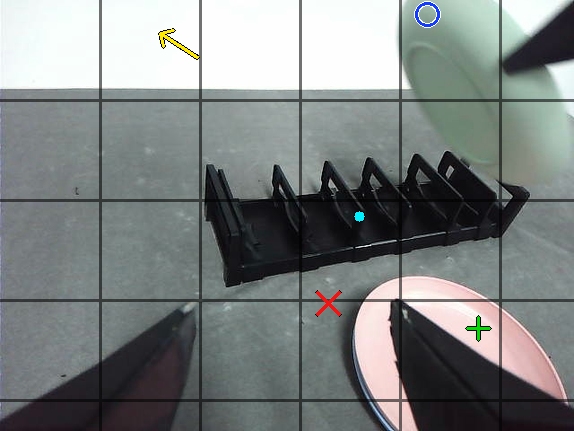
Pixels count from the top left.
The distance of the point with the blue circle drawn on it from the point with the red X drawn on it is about 29 cm.
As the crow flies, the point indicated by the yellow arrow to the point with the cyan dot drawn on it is 48 cm.
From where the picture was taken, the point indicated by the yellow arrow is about 68 cm away.
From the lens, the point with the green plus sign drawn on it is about 45 cm away.
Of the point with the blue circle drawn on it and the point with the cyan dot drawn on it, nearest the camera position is the point with the blue circle drawn on it.
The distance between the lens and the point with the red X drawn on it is 44 cm.
